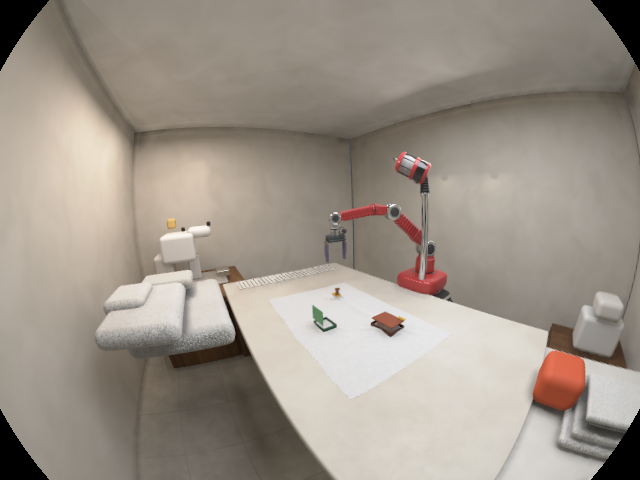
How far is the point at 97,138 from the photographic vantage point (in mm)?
888

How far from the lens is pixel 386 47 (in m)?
1.014

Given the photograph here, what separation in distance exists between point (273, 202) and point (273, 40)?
81.48 inches

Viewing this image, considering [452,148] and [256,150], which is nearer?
[452,148]

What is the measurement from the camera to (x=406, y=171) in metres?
1.287

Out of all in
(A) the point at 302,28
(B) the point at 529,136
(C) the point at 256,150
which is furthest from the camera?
(C) the point at 256,150

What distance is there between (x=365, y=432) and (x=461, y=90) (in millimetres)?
2469

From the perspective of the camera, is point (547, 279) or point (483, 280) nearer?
point (547, 279)

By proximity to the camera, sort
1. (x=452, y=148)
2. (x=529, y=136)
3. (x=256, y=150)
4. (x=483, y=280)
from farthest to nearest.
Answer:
(x=256, y=150), (x=452, y=148), (x=483, y=280), (x=529, y=136)

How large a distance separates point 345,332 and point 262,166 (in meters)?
2.381

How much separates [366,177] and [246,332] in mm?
2832

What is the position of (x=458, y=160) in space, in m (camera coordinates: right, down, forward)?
(1.488, -0.854, 1.908)

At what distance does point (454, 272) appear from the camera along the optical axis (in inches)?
83.95

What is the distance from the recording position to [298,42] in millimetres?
989

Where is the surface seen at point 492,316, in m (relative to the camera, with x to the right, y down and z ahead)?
(0.976, 0.433, 0.909)

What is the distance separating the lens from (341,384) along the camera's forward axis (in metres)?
0.653

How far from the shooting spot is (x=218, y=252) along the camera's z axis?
2.533 metres

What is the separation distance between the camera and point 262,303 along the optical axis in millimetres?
1355

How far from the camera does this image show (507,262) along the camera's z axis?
157.3cm

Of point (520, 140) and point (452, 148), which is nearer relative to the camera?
point (520, 140)

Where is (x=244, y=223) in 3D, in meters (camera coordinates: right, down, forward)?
(-0.966, -0.211, 2.670)

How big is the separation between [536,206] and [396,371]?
1931mm

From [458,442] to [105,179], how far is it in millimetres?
2543
